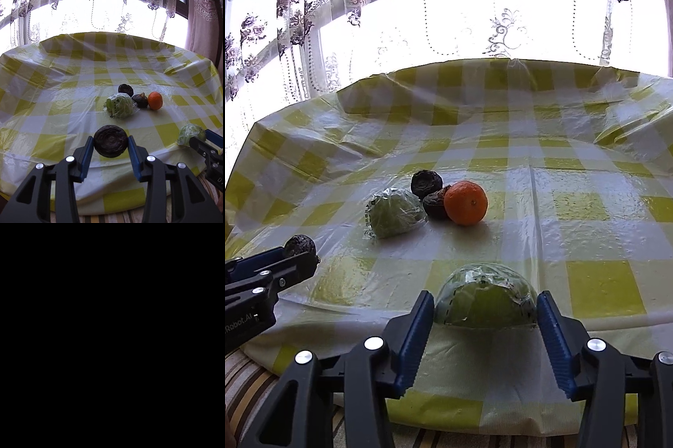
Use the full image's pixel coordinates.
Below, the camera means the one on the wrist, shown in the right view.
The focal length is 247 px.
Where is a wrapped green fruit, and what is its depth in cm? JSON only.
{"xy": [485, 301], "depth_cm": 10.7}
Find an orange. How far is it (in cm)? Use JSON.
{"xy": [465, 202], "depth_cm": 22.0}
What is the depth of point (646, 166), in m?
0.327
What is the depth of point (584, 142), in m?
0.417
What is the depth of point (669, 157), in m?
0.300
